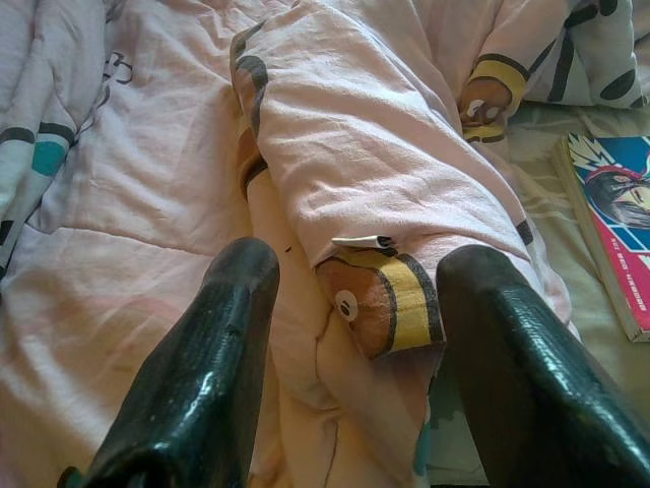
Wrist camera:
Find the depth of the spot at pixel [627, 287].
Options: 0.241 meters | 0.394 meters
0.241 meters
Of the two, the spot at pixel [287, 395] and the spot at pixel [81, 126], which one is farther back?
Options: the spot at pixel [81, 126] | the spot at pixel [287, 395]
the spot at pixel [81, 126]
Tell me whether the spot at pixel [258, 216] is closer to the camera than the spot at pixel [214, 69].
Options: Yes | No
Yes
What's the depth to the spot at pixel [392, 93]?
Options: 0.428 meters | 0.219 meters
0.219 meters
Please estimate how far the spot at pixel [627, 287] lies from the spot at pixel [287, 395].
Options: 0.411 meters | 0.815 meters | 0.207 meters
0.207 meters
Kindly provide the distance between the spot at pixel [392, 93] and the spot at pixel [214, 69].
Options: 0.085 meters | 0.380 meters | 0.180 meters | 0.040 meters
0.180 meters
